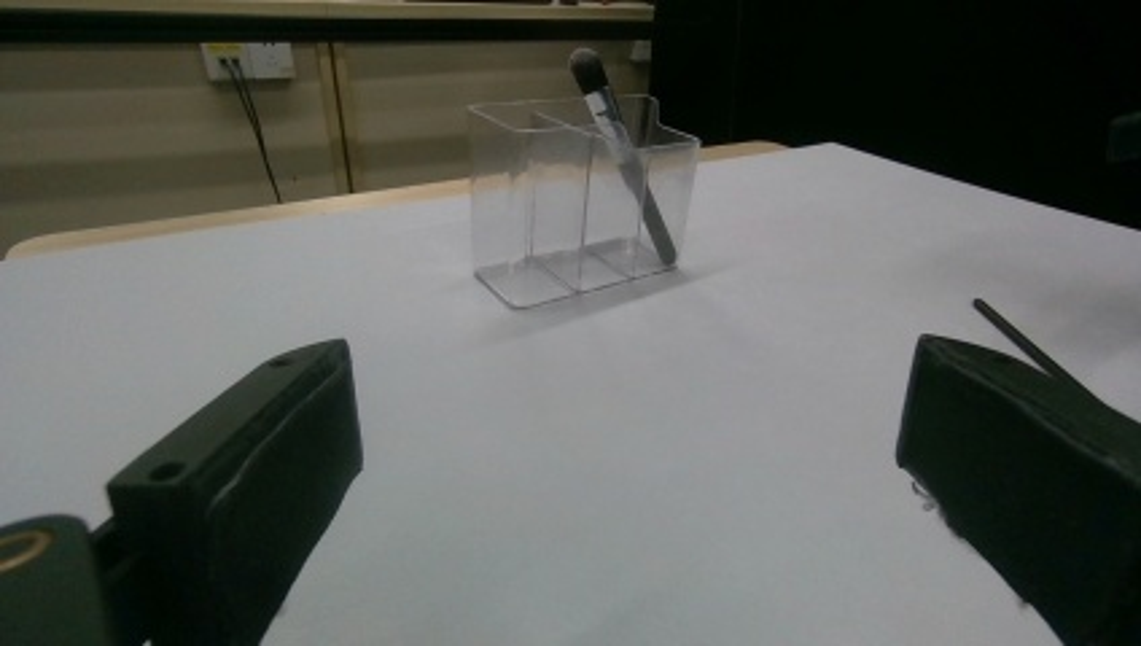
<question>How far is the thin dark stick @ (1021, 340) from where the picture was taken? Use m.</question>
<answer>0.330</answer>
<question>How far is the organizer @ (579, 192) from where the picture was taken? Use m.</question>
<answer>0.312</answer>
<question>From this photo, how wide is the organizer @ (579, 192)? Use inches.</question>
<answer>5.2</answer>
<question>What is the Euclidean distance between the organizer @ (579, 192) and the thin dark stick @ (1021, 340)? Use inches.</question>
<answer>10.4</answer>
